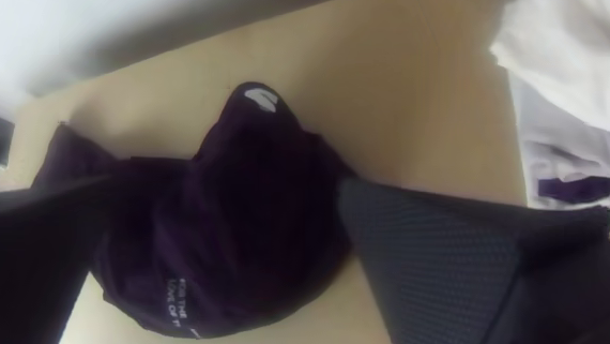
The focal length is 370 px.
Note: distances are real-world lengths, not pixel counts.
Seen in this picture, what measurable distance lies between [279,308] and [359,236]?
22.0 centimetres

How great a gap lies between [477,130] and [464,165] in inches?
1.32

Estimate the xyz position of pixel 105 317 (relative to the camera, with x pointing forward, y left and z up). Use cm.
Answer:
(41.1, 24.7, -20.8)

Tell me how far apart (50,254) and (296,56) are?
0.359 m

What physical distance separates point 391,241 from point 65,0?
77.6 centimetres

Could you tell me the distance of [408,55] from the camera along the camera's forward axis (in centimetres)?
34.3

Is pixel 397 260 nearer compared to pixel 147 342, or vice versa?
pixel 397 260

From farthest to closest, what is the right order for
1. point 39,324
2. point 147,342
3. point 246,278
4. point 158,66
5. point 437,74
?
point 158,66 > point 147,342 > point 437,74 > point 246,278 > point 39,324

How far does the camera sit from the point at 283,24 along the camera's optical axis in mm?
406

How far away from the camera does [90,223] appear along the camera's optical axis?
0.087 meters

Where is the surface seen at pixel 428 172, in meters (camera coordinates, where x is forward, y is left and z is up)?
(0.317, -0.111, -0.004)

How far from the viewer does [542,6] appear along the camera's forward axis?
0.692ft

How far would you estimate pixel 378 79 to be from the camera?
0.351m

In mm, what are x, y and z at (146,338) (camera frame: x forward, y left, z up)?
(383, 175, -210)

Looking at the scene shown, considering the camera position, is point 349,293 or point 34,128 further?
point 34,128

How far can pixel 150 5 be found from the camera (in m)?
0.619

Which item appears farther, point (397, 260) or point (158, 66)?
point (158, 66)

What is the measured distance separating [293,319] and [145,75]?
385 mm

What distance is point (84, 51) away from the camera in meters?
0.772

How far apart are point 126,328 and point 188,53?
37.5 centimetres

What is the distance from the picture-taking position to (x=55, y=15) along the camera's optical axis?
61.4 centimetres

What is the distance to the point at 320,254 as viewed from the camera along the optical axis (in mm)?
303

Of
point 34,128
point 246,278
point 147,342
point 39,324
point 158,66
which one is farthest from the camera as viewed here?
point 34,128
